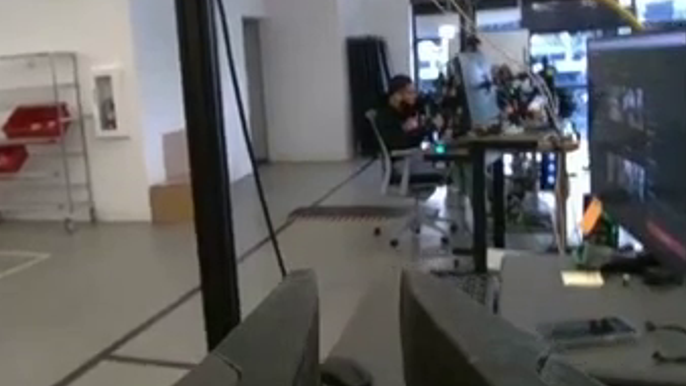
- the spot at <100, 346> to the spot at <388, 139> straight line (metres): 2.643
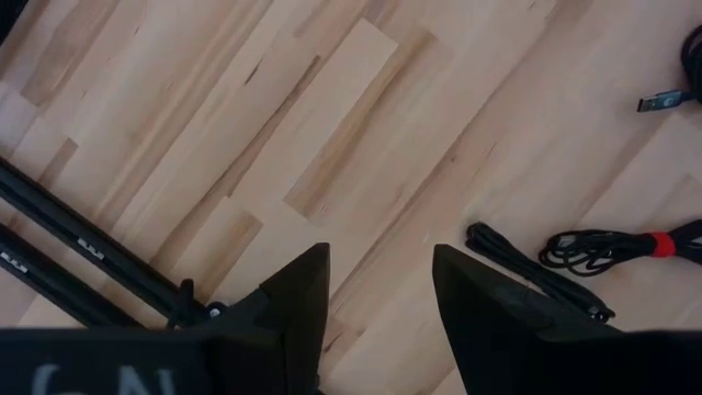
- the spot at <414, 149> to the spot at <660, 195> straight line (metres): 0.234
